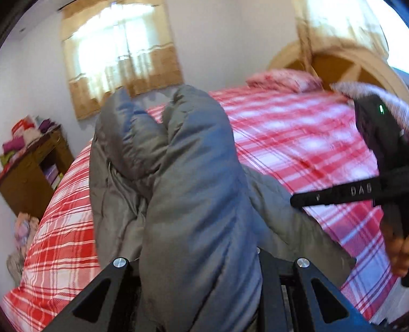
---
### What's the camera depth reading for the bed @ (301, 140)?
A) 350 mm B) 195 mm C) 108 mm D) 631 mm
A

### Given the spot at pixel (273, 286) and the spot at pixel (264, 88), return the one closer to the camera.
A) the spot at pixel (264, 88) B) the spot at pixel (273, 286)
B

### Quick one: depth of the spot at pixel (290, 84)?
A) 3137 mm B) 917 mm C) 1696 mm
B

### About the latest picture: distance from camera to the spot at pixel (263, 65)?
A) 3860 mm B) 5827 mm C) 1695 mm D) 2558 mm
C

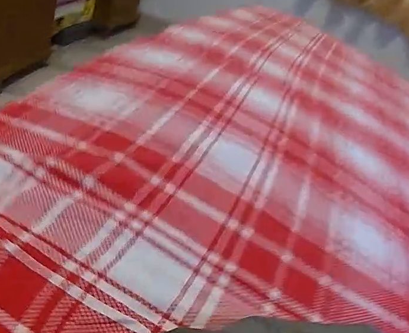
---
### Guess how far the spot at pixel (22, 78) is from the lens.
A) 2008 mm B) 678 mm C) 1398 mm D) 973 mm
C

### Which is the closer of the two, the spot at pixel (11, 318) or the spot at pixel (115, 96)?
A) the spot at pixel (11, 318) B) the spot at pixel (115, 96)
A

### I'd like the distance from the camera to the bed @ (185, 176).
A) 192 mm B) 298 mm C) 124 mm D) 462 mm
B

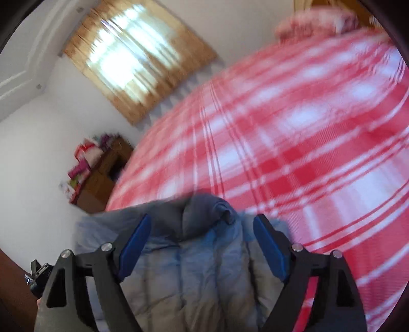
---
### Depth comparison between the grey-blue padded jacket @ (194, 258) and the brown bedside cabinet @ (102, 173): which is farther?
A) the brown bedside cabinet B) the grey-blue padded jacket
A

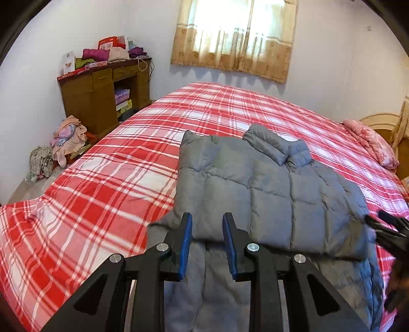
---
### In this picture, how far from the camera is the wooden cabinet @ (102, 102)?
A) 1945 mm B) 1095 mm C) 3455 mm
B

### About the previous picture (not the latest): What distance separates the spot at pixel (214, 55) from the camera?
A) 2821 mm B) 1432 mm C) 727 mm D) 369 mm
B

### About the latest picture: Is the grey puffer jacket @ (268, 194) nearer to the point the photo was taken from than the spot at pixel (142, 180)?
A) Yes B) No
A

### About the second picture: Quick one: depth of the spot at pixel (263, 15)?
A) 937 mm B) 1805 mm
A

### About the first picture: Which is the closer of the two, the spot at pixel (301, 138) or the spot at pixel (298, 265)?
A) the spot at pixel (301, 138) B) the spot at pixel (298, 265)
B

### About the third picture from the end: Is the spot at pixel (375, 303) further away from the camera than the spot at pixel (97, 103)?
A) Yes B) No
B

